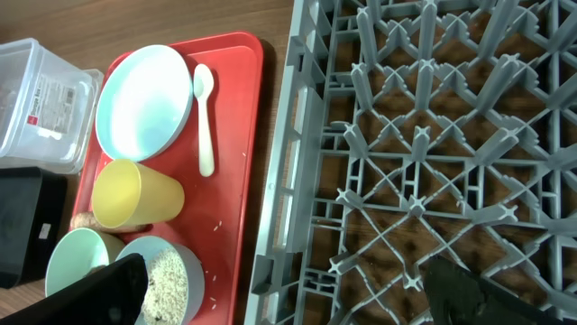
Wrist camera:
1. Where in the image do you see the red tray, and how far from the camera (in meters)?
(225, 225), 0.353 metres
